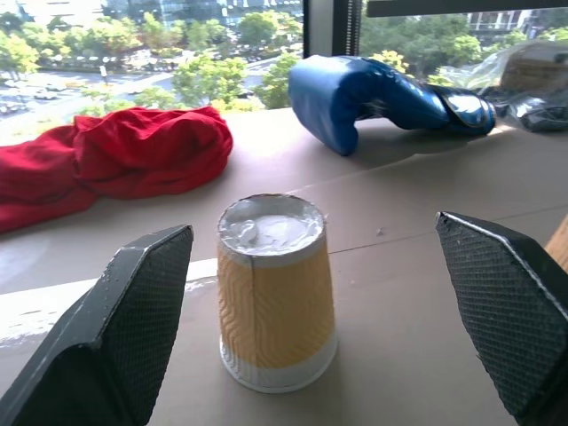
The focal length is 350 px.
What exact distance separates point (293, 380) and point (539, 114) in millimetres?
498

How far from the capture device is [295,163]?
0.406 m

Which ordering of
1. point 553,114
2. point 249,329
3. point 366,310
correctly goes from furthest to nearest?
point 553,114
point 366,310
point 249,329

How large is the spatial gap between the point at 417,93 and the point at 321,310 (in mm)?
320

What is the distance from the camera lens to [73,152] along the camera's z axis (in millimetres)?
336

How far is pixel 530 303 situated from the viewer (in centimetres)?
6.4

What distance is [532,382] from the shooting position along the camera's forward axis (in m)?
0.063

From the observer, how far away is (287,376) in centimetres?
17.8

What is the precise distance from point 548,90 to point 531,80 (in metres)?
0.043

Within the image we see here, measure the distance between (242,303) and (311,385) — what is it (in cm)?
6.2

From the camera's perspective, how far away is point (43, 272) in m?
0.266

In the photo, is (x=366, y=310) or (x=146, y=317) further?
(x=366, y=310)

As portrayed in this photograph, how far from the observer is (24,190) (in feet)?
1.064

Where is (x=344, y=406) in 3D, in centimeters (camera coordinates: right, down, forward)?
(3.1, 9.6, 17.4)

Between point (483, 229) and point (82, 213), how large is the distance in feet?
1.174

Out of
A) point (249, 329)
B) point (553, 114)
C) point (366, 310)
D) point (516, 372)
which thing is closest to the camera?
point (516, 372)

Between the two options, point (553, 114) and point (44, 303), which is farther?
point (553, 114)

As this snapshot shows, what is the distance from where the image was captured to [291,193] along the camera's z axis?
0.353 m

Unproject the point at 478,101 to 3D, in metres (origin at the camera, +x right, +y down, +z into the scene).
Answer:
(0.254, -0.150, 0.450)

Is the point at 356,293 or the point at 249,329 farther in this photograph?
the point at 356,293

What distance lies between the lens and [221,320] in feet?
0.605

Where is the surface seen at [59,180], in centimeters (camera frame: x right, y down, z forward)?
(-21.4, -3.4, 32.9)

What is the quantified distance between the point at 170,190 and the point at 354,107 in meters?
0.215
